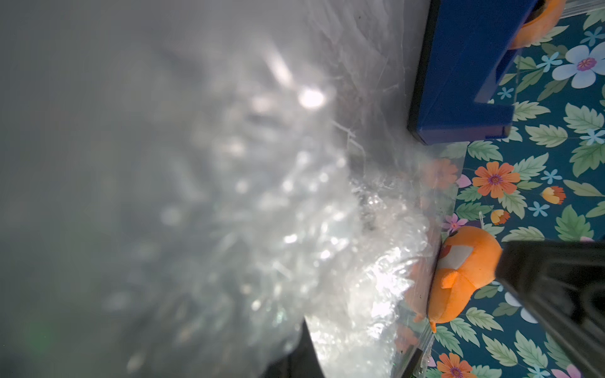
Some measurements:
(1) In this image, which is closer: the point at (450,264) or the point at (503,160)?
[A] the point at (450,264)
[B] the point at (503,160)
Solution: [A]
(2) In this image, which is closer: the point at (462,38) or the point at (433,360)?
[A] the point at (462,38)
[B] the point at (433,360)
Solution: [A]
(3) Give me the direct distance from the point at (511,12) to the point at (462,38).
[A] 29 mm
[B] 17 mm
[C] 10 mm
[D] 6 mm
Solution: [A]
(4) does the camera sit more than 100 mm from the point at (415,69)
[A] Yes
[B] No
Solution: [A]
